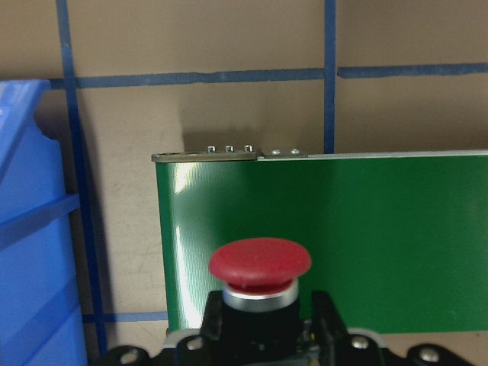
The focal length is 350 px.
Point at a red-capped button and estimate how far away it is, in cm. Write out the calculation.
Position in the image: (256, 264)
Edges: (209, 265), (310, 265)
Size in pixels = 310 - 209 = 101 px
Physical size ~ 4.4 cm
Distance = focal length * physical size / size in pixels = 350 * 4.4 / 101 = 15.2 cm
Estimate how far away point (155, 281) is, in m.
0.365
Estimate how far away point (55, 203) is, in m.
0.303
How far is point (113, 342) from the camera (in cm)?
37.9
